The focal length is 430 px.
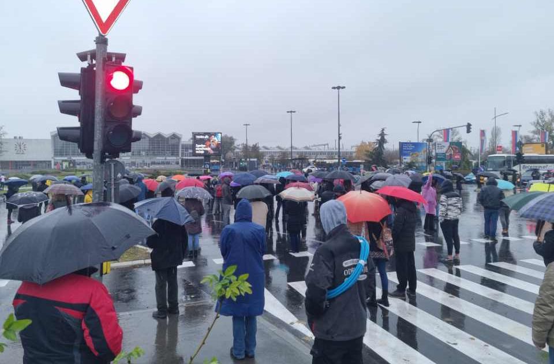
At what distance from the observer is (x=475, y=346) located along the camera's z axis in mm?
6000

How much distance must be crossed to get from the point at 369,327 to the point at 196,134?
53.2 metres

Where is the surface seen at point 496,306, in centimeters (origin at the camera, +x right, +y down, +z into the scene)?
(388, 221, 765)

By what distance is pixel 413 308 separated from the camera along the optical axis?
7461 mm

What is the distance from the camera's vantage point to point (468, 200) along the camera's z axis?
26.9 metres

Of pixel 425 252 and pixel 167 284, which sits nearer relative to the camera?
pixel 167 284

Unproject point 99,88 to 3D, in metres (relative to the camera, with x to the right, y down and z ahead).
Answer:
(-1.95, -1.03, 4.75)

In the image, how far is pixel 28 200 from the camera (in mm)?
11211

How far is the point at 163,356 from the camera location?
211 inches

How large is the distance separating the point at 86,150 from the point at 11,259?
8.19 ft

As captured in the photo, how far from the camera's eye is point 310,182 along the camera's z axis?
20812 mm

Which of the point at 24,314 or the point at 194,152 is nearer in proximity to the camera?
the point at 24,314

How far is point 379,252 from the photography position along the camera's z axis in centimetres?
729

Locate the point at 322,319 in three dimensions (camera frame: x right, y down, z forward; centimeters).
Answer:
(39, 119, 372)

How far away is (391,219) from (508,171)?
33795mm

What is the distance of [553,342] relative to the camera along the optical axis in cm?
390

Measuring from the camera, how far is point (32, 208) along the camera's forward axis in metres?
11.3

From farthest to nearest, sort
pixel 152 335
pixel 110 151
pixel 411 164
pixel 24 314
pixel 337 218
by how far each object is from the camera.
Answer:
1. pixel 411 164
2. pixel 152 335
3. pixel 110 151
4. pixel 337 218
5. pixel 24 314

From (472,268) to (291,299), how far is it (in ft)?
16.1

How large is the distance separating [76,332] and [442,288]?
7537mm

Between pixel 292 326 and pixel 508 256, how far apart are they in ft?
24.9

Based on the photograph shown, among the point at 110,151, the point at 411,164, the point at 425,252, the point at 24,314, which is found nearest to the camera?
the point at 24,314

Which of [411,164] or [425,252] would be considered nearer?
[425,252]
